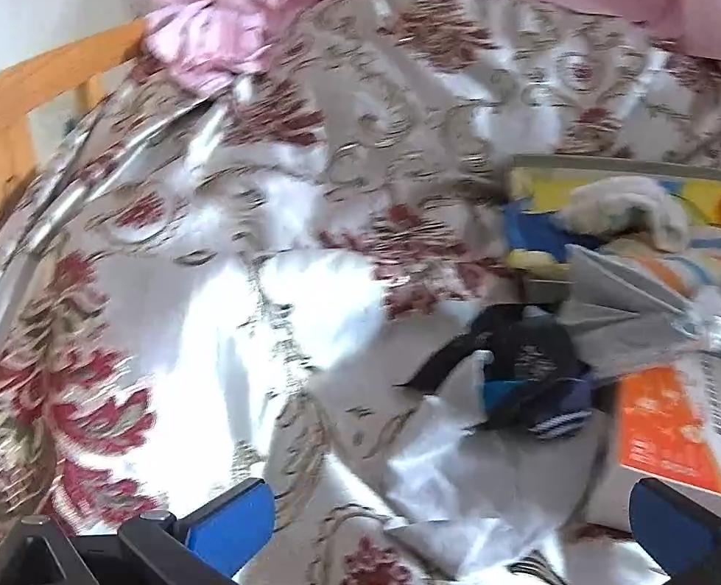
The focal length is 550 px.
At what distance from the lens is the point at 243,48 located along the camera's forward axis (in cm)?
76.3

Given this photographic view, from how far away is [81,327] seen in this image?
0.247 metres

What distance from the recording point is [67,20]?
108.7 centimetres

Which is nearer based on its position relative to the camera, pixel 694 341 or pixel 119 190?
pixel 694 341

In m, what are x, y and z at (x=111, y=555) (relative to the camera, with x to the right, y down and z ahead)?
(-0.046, 0.044, 0.082)

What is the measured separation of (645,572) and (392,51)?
2.136 feet

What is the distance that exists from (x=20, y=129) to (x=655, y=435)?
0.617 meters

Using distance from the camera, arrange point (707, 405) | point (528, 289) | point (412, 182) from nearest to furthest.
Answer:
point (707, 405) → point (528, 289) → point (412, 182)

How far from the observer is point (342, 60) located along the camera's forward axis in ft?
2.188

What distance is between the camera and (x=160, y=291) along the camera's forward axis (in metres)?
0.272

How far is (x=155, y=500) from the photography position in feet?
0.706

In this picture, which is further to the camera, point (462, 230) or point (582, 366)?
point (462, 230)

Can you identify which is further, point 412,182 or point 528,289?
point 412,182

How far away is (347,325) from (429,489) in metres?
0.116

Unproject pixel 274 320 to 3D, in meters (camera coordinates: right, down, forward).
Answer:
(-0.048, 0.015, 0.305)

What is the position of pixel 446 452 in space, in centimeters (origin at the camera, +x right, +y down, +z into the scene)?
(4.2, 8.0, 26.4)

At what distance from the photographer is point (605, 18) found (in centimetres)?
72.3

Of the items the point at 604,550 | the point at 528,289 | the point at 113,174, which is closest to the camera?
the point at 604,550

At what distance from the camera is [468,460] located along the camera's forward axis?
26.2cm

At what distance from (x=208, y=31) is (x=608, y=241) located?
0.663 m

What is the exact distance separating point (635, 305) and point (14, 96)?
1.930 feet

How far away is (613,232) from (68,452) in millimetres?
428

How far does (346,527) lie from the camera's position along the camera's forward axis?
8.91 inches
